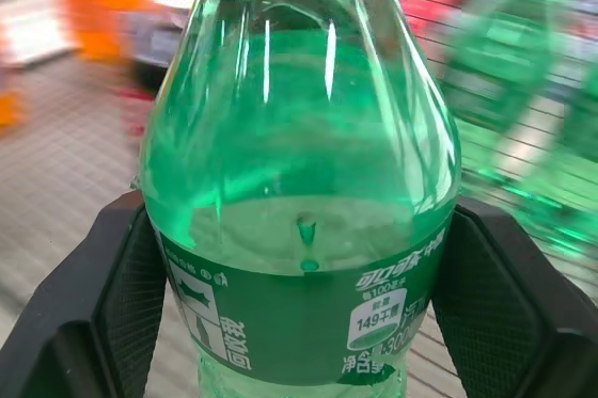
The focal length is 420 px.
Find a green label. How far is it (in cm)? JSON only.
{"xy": [305, 323], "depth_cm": 6.8}
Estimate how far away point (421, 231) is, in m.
0.07
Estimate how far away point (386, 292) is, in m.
0.07
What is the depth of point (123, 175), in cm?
30.3
